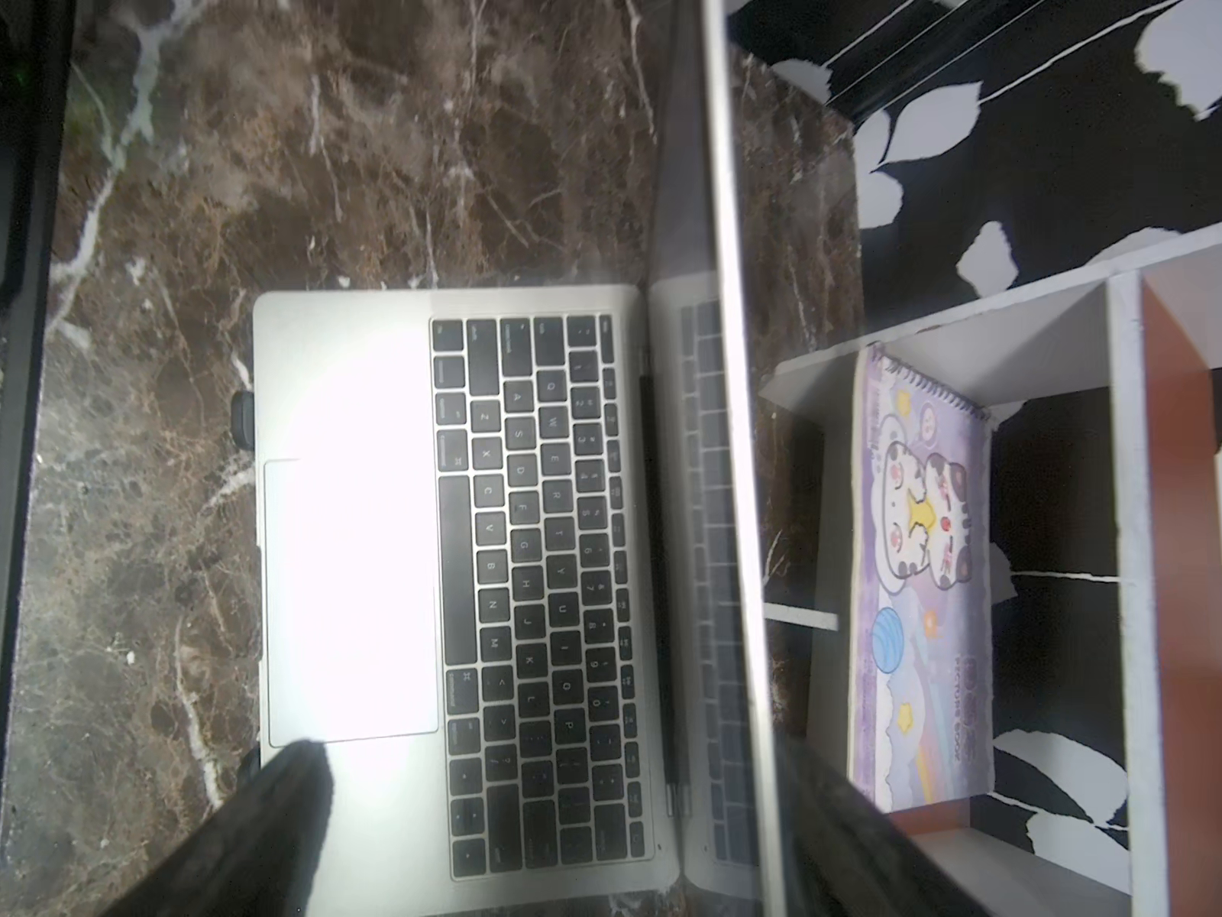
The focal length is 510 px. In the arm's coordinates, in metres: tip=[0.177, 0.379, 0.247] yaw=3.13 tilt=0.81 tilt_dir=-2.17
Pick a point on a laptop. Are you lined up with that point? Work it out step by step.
Laptop: at (513, 635)
Where the gripper would land if lowered vertically: (344, 639)
Error right in the picture ~ 0.080 m
Error up in the picture ~ 0.002 m
Picture right, in the arm's axes = (cos(yaw), sin(yaw)) = (cos(3.13), sin(3.13)) = (-1.000, 0.012)
Picture up, in the arm's axes = (-sin(yaw), cos(yaw)) = (-0.012, -1.000)
Move = error right * picture right + error up * picture up = 0.080 * (-1.000, 0.012) + 0.002 * (-0.012, -1.000) = (-0.080, -0.001) m
Target = tip + move = (0.177, 0.379) + (-0.080, -0.001) = (0.097, 0.378) m
Length of the move = sqrt((-0.080)**2 + (-0.001)**2) = 0.080 m
Lined up (within 0.02 m)? 0.080 >= 0.02, so no
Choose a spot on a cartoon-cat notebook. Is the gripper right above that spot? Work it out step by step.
Cartoon-cat notebook: at (921, 753)
Where the gripper would land if lowered vertically: (344, 639)
Error right in the picture ~ 0.356 m
Error up in the picture ~ -0.075 m
Picture right, in the arm's axes = (cos(yaw), sin(yaw)) = (cos(3.13), sin(3.13)) = (-1.000, 0.012)
Picture up, in the arm's axes = (-sin(yaw), cos(yaw)) = (-0.012, -1.000)
Move = error right * picture right + error up * picture up = 0.356 * (-1.000, 0.012) + (-0.075) * (-0.012, -1.000) = (-0.355, 0.079) m
Target = tip + move = (0.177, 0.379) + (-0.355, 0.079) = (-0.178, 0.458) m
Length of the move = sqrt((-0.355)**2 + 0.079**2) = 0.364 m
Lined up (within 0.02 m)? 0.364 >= 0.02, so no
